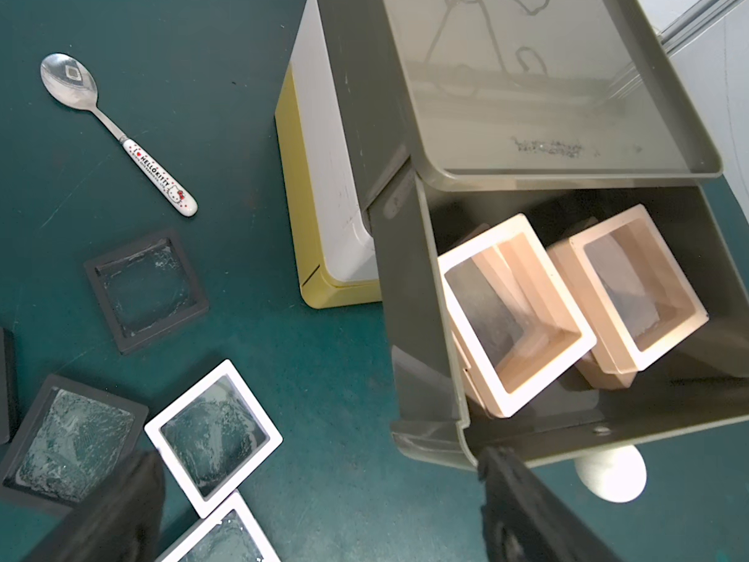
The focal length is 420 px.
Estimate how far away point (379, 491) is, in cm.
32.1
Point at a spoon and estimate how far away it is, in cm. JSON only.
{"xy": [115, 129], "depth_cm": 35.5}
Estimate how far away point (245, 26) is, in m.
0.446
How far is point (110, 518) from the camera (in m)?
0.075
